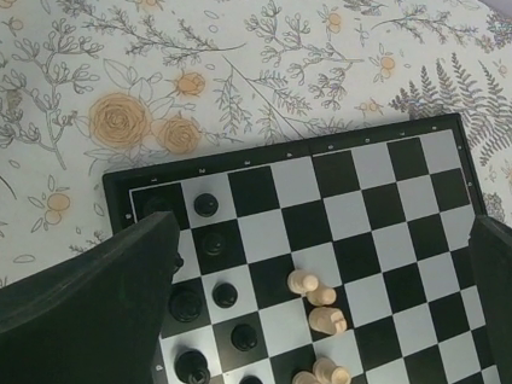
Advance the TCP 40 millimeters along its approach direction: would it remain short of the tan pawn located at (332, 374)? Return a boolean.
false
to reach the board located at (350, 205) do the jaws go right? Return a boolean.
true
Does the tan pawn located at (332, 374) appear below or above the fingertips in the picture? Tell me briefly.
The tan pawn located at (332, 374) appears below the fingertips in the picture.
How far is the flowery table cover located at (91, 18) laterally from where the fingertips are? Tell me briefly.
About 166 millimeters to the left.
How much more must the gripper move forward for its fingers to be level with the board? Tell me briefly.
The board: 141 millimeters.
